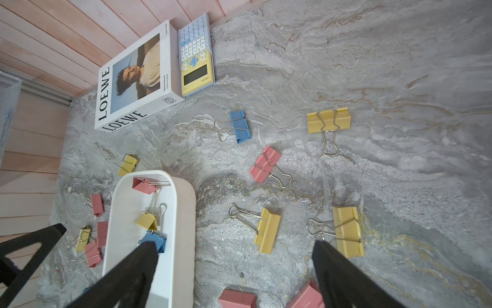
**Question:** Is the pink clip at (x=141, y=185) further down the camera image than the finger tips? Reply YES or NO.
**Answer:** NO.

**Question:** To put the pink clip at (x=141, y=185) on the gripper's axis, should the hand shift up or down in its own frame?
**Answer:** Down.

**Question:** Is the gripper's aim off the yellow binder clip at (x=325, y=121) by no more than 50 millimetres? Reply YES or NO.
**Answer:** NO.

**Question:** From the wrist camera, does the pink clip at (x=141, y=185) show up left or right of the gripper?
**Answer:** Left.

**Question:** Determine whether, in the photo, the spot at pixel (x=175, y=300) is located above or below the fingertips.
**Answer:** Below.

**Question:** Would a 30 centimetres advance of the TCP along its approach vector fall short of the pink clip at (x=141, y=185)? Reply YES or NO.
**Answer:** NO.

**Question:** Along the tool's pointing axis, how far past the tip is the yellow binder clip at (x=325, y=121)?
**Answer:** 160 millimetres.

